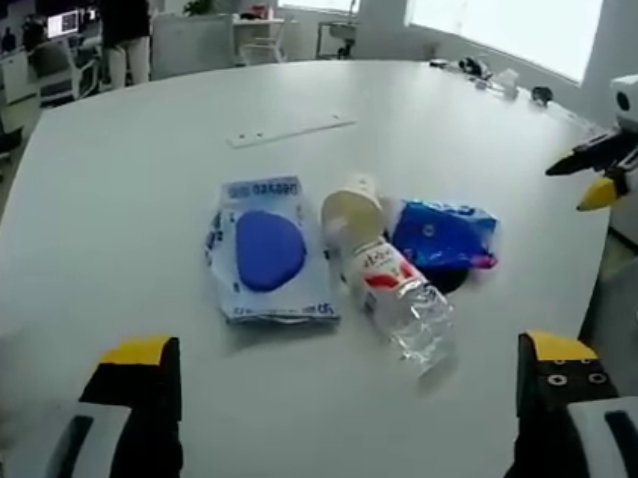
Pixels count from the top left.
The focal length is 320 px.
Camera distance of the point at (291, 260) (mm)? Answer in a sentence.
It's 330 millimeters away.
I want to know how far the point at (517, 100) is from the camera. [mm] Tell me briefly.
Depth: 1168 millimeters.
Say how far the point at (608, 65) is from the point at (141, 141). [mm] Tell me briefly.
2612 millimeters
